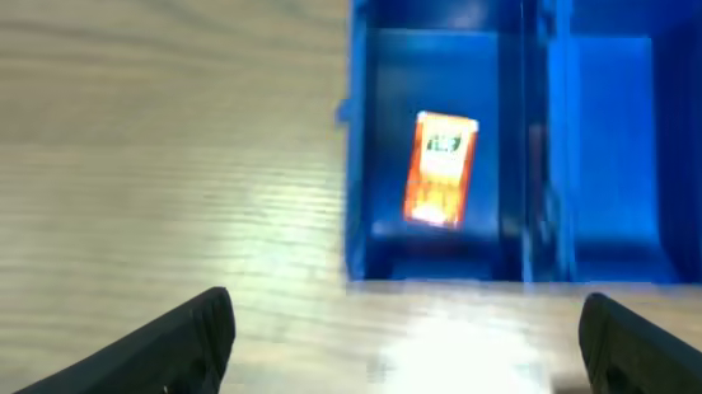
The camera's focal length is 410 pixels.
In the gripper's forward direction, the gap from the tips to the blue three-compartment tray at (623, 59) measures 21.0 centimetres.
Measured left/right from the fingertips, the orange box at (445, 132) sits 1.6 centimetres right.
The horizontal offset in the image from the tool tip to the blue three-compartment tray is 13.4 centimetres right.
The approach-axis offset between the TCP and the orange box is 13.1 centimetres.
For the arm to point straight at the blue three-compartment tray, its up/down shift in the gripper's own frame is 1.7 centimetres up.
